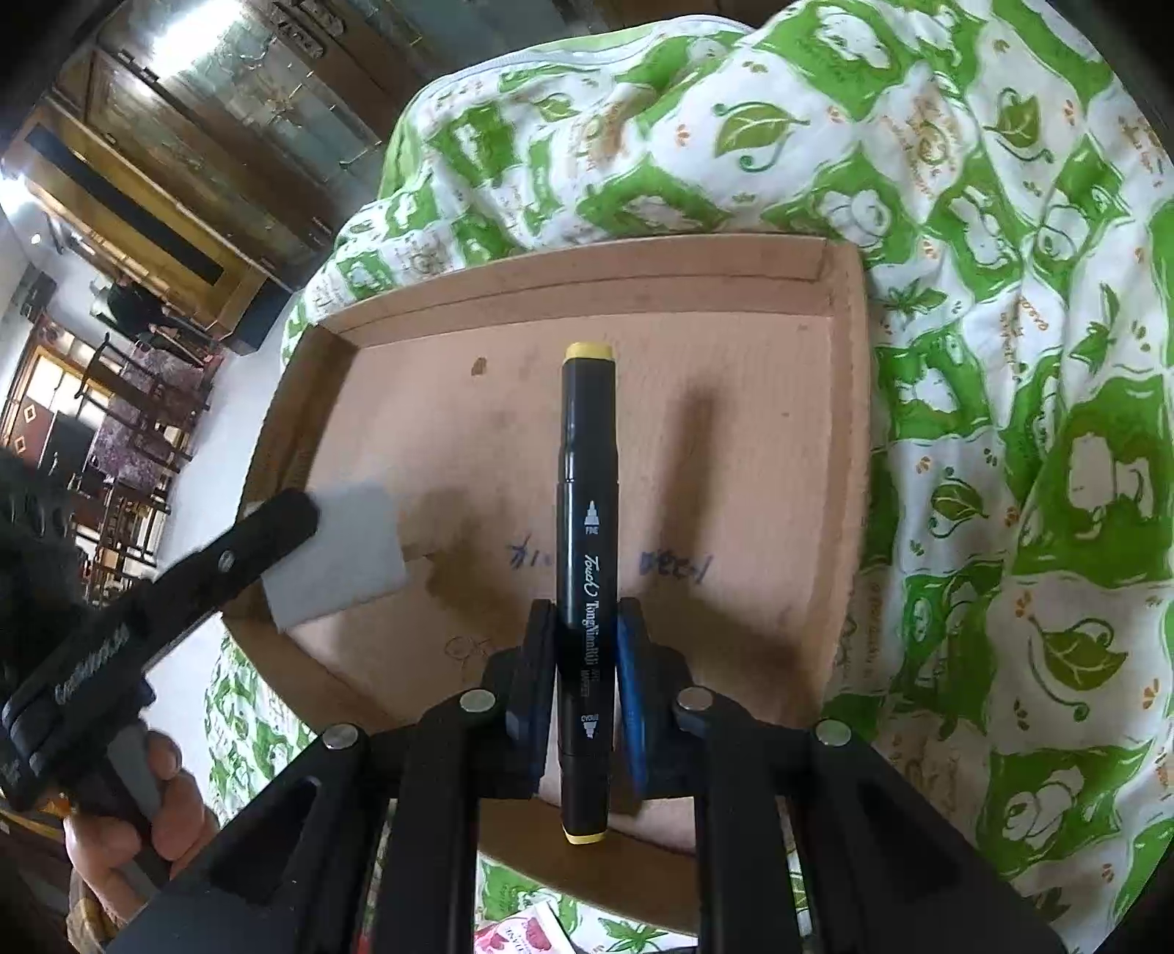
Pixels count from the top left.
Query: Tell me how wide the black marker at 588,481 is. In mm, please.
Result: 15 mm.
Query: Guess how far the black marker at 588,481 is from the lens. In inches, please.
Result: 4.3 in.
